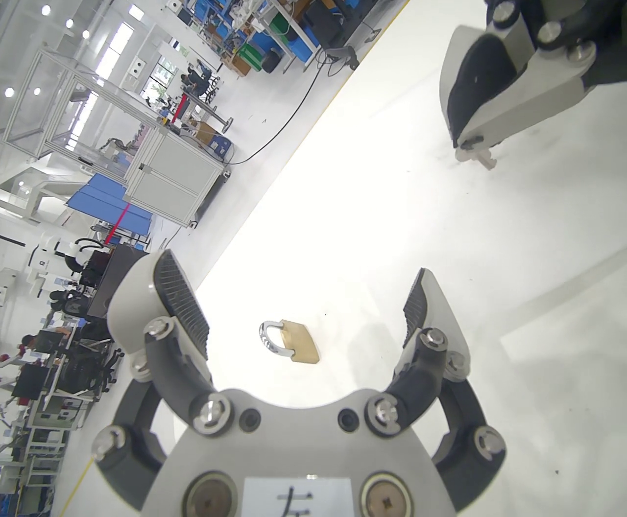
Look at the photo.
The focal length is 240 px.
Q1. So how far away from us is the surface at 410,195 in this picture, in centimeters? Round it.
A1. 23 cm

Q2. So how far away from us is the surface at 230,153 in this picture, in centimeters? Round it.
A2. 325 cm

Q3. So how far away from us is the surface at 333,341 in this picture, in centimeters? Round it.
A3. 23 cm

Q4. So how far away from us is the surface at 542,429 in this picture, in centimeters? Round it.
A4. 12 cm

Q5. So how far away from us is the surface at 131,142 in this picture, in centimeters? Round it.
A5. 258 cm

